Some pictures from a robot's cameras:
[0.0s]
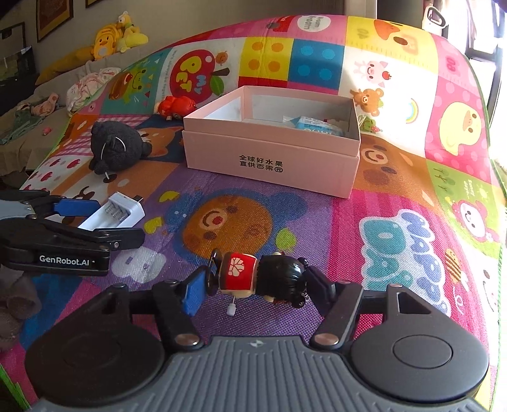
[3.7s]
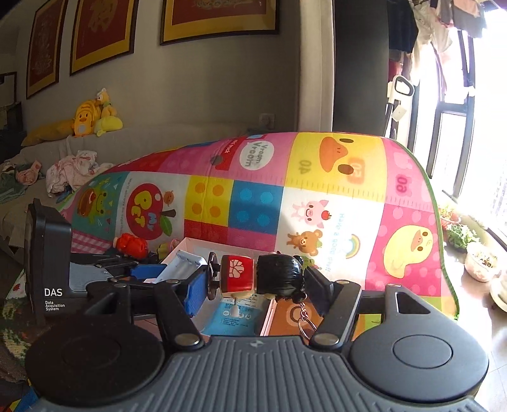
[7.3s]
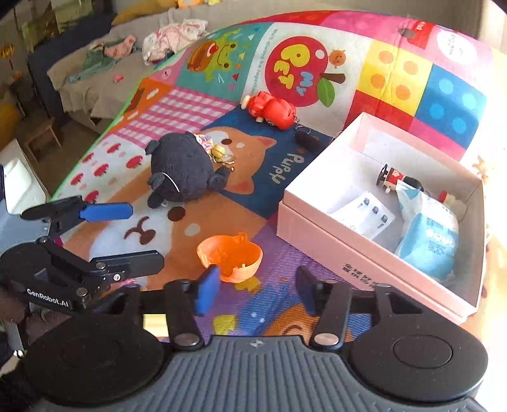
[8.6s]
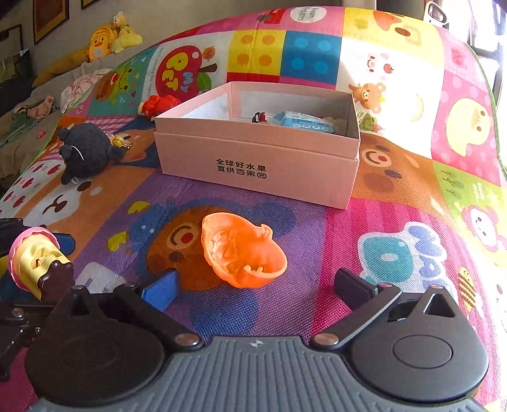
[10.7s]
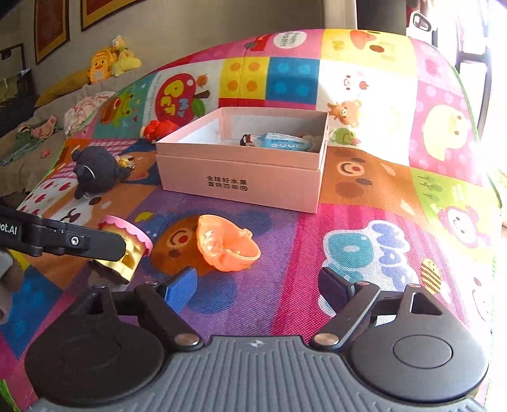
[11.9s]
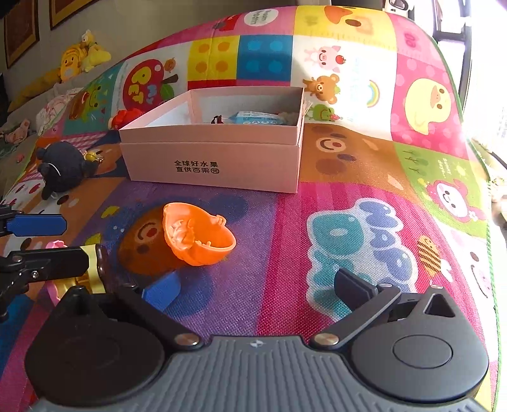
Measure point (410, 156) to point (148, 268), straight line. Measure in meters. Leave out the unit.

0.428

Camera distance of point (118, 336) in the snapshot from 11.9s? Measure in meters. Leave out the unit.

0.051

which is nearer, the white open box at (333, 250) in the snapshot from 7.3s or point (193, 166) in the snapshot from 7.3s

white open box at (333, 250) in the snapshot from 7.3s

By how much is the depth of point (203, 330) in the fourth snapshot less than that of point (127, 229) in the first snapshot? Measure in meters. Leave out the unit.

0.043

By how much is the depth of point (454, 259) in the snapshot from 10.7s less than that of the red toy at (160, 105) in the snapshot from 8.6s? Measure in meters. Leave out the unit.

0.152

